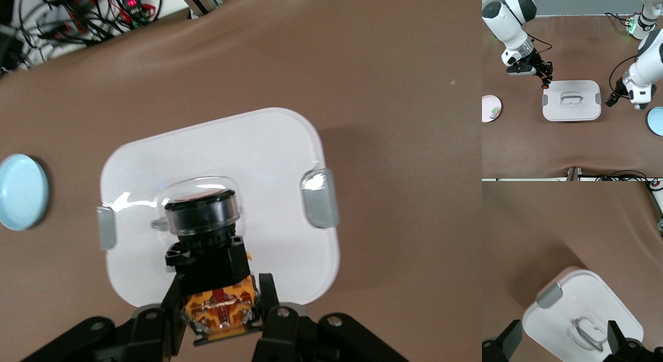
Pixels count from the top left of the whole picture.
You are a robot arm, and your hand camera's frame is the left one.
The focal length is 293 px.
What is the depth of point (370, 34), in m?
0.461
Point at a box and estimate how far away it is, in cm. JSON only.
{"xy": [264, 151], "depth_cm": 35.0}
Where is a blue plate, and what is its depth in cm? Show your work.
Position in the image: (22, 191)
Edge pixels: (25, 154), (25, 229)
Span in pixels = 229 - 154 = 75 px
Physical span ~ 17.9 cm
Depth = focal length * physical span / span in pixels = 293 * 17.9 / 75 = 69.9 cm
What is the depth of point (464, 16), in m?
0.419
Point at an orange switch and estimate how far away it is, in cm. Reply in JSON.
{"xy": [204, 215], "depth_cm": 12.7}
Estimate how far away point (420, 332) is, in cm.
41.8
